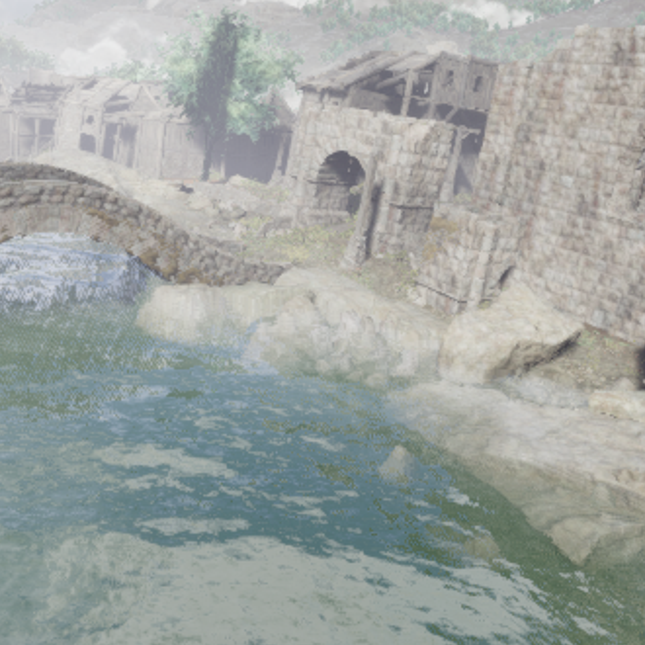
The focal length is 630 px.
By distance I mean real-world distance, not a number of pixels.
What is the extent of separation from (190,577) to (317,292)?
14.4 m

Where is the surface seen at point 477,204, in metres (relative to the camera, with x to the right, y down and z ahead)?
(5.97, -4.77, 24.89)

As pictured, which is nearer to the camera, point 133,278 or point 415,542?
point 415,542

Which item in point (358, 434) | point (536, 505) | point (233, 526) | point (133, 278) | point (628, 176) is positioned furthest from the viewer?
point (133, 278)

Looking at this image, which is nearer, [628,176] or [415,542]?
[415,542]

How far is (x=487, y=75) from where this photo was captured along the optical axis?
126 feet

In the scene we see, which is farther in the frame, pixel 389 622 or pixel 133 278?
pixel 133 278

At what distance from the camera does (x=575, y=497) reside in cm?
1434

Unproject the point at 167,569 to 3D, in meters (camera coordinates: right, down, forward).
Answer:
(-2.83, 4.31, 11.54)

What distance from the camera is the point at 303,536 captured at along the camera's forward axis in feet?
42.7

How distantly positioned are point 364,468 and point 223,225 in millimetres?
20606

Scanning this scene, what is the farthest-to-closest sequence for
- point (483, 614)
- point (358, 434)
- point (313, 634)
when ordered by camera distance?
point (358, 434), point (483, 614), point (313, 634)

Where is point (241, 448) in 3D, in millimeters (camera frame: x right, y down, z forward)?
(-2058, 2979, 15640)

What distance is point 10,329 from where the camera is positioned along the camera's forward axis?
65.1 feet

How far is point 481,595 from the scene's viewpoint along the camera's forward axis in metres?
12.2

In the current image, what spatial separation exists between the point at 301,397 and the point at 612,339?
10.5 meters

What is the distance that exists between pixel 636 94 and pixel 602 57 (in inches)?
69.4

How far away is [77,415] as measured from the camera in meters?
15.8

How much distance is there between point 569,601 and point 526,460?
3.47 m

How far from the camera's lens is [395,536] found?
13.4 metres

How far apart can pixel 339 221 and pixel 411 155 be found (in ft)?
23.4

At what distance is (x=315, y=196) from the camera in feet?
104

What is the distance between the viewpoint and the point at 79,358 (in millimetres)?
18766
